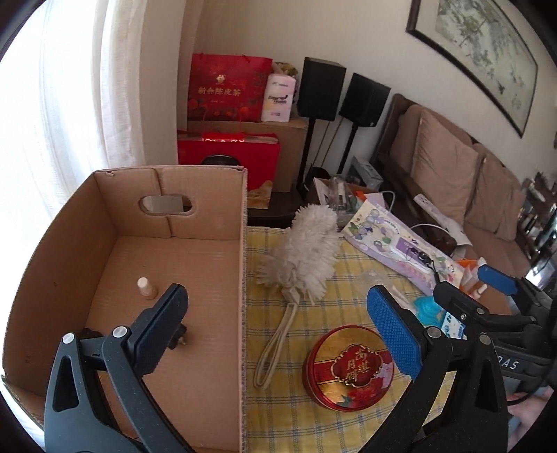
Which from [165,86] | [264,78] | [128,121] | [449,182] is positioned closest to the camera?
[128,121]

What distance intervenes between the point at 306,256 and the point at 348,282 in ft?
0.373

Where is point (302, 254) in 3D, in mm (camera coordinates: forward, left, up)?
(287, -35, -40)

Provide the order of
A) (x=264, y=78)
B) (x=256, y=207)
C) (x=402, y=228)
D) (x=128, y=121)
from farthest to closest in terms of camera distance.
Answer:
(x=256, y=207), (x=264, y=78), (x=402, y=228), (x=128, y=121)

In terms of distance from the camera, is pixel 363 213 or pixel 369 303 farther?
pixel 363 213

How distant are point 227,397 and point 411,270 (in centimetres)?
38.1

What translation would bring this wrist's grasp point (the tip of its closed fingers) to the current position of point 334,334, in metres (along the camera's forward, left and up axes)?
(0.098, -0.069, -0.097)

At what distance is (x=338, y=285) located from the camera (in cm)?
33.8

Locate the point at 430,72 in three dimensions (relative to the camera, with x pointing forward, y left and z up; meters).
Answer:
(0.736, -0.867, 0.853)

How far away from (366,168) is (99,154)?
1.061 meters

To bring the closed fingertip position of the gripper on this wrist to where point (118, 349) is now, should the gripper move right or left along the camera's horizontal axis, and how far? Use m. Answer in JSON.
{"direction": "left", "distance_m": 0.055}

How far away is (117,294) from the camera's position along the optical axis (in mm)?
248

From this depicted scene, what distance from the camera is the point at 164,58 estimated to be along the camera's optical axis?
24.8 cm

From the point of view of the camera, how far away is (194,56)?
427 mm

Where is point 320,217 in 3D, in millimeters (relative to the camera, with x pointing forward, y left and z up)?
(361, -75, 12)

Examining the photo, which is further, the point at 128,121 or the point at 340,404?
the point at 128,121

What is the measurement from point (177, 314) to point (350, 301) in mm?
294

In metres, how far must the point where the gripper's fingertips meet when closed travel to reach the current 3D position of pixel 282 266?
0.153

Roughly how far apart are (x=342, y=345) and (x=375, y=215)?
334 mm

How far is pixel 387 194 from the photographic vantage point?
2.847 feet

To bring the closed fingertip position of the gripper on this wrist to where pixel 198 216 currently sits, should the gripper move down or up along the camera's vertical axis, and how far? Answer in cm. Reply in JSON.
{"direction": "up", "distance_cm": 4.7}

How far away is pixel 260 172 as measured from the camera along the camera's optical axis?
624 millimetres

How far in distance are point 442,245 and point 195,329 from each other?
0.694 m

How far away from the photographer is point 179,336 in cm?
21.2

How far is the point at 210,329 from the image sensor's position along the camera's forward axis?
0.816ft

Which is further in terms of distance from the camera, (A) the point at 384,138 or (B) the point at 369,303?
(A) the point at 384,138

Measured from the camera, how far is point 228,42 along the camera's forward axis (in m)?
0.684
